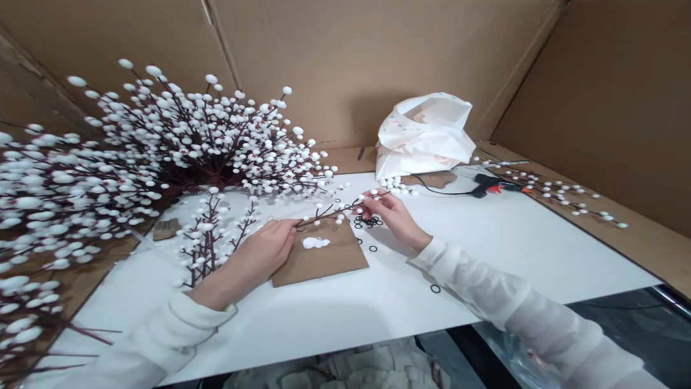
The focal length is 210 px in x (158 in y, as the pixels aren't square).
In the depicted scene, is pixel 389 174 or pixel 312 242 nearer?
pixel 312 242

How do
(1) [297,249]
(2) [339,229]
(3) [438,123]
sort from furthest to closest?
(3) [438,123] > (2) [339,229] > (1) [297,249]

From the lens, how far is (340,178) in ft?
1.702

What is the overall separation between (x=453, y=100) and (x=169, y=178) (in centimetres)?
65.7

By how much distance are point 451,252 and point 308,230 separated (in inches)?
9.04

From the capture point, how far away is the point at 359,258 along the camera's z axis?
0.341 meters

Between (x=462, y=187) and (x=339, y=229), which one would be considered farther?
(x=462, y=187)

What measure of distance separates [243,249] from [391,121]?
1.372 ft

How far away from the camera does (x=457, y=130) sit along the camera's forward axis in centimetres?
47.0

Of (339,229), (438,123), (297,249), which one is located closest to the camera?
(297,249)

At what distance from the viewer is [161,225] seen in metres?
0.371

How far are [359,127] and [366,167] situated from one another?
17.2 centimetres

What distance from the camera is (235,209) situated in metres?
0.430

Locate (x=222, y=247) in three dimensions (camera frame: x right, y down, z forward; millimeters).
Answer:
(-207, 118, 348)

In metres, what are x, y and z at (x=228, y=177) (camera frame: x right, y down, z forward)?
(-0.260, -0.051, 0.443)

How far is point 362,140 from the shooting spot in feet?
2.106

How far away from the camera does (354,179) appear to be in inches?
20.31

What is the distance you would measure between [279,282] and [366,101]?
596 mm

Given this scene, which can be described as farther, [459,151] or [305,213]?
[459,151]

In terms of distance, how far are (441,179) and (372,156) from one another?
8.35 inches

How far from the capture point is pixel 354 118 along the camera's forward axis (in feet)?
1.918

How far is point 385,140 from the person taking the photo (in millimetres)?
506

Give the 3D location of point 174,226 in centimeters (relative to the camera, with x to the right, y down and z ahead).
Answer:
(-31.3, 7.8, 37.1)
